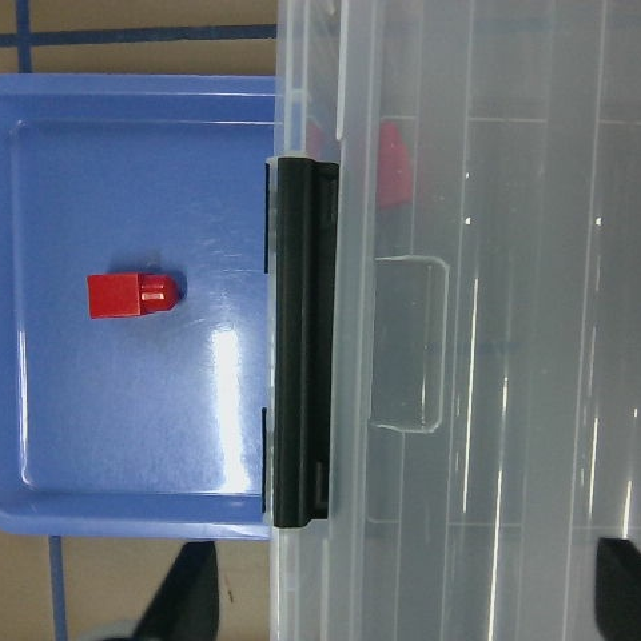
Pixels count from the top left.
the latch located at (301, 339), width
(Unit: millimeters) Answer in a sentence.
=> The real-world width of the latch located at (301, 339) is close to 28 mm.
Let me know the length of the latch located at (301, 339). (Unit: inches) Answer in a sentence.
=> Physically, the latch located at (301, 339) is about 7.0 in in length.
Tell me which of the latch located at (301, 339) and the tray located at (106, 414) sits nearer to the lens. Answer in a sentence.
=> In this photo, of the latch located at (301, 339) and the tray located at (106, 414), the one closer to the camera is the latch.
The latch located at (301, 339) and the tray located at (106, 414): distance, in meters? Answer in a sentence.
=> From the latch located at (301, 339) to the tray located at (106, 414) it is 0.255 m.
